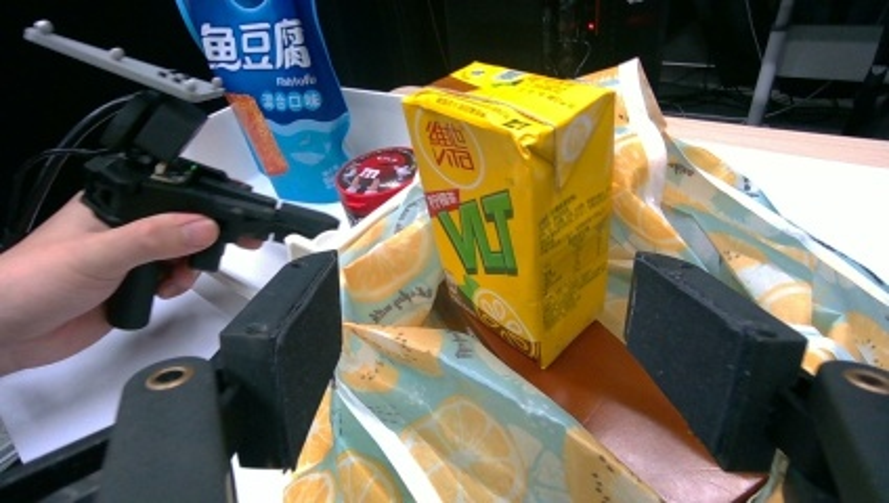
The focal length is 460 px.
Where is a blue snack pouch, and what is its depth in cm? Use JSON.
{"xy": [279, 86], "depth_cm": 37.5}
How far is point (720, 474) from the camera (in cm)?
14.8
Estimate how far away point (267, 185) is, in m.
0.476
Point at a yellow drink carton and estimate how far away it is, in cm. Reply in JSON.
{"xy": [514, 200], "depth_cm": 14.4}
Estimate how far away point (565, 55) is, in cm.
188.0
